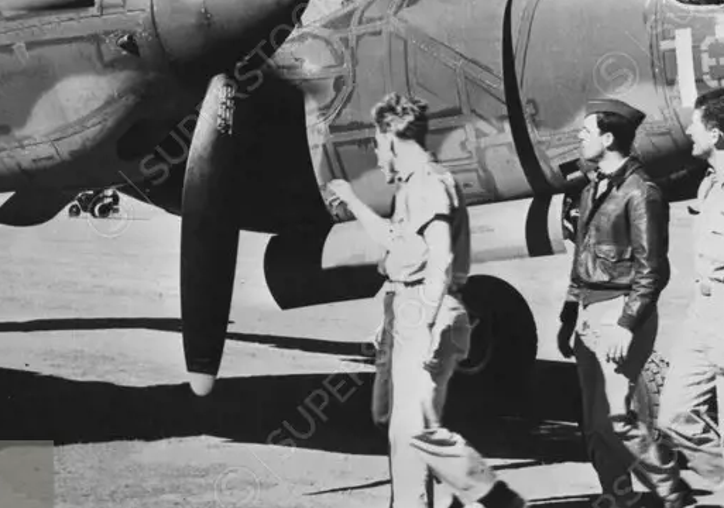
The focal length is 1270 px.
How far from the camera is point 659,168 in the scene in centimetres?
844

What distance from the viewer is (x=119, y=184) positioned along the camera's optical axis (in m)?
8.59

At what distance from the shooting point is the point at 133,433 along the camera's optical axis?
8.88 m

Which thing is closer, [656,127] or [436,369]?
[436,369]

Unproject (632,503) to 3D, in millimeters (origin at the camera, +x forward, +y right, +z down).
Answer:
(6217, 1304, 1195)

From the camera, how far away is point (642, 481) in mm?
6068

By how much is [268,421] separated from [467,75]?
2980mm

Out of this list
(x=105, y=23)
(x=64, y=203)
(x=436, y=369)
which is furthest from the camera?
(x=64, y=203)

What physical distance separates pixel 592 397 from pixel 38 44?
153 inches

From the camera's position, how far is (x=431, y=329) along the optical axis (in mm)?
5430

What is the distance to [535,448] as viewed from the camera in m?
8.73

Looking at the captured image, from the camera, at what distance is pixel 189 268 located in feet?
24.9

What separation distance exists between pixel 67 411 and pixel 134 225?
1262 inches

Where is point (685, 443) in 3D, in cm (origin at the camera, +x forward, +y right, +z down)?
(564, 141, 83)

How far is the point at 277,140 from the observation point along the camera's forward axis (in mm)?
9665

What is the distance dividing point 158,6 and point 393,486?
3.18 m

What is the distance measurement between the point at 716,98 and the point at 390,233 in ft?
5.20

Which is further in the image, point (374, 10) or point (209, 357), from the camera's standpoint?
point (374, 10)

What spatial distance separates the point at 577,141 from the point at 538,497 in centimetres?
257

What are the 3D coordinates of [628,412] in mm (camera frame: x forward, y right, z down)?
(5895, 1223, 725)

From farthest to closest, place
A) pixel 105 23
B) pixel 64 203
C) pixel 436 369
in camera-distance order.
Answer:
pixel 64 203 > pixel 105 23 > pixel 436 369

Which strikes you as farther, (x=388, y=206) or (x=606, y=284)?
(x=388, y=206)

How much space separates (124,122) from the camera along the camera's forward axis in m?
7.50
